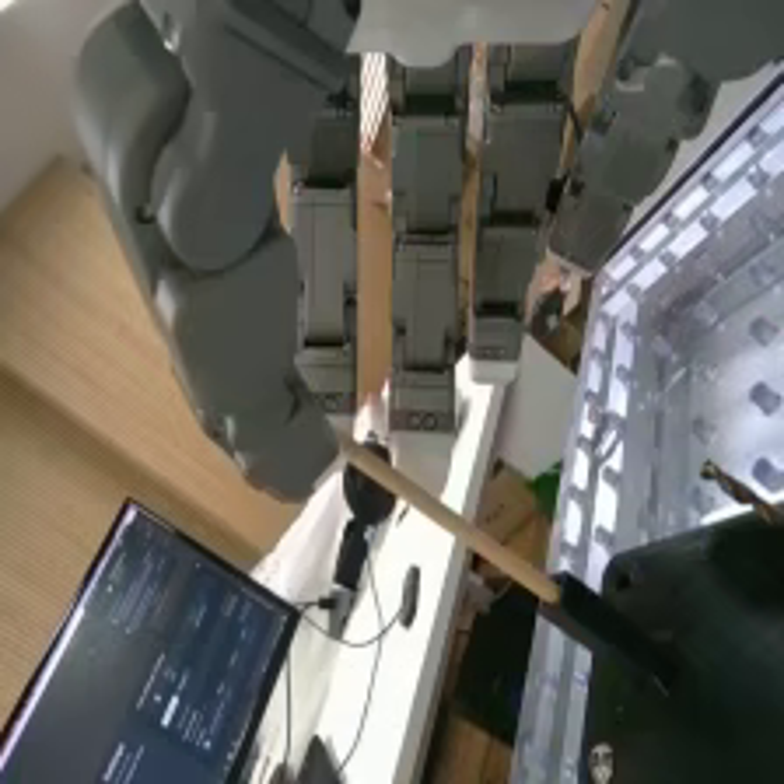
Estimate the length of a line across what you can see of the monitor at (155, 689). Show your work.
Actual size ≈ 31.8 cm
Edge pixels: (57, 637), (251, 741)
Size in pixels = √((251 − 57)² + (741 − 637)²) = 220 px
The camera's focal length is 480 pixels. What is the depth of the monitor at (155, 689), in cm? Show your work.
Distance from the camera = focal length × actual size ÷ size in pixels = 480 × 31.8 ÷ 220 = 69.4 cm
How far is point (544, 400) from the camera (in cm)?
69.5
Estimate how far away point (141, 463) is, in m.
2.266
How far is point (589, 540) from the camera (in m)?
0.234
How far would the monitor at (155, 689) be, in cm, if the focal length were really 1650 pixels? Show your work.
Distance from the camera = focal length × actual size ÷ size in pixels = 1650 × 31.8 ÷ 220 = 238.5 cm
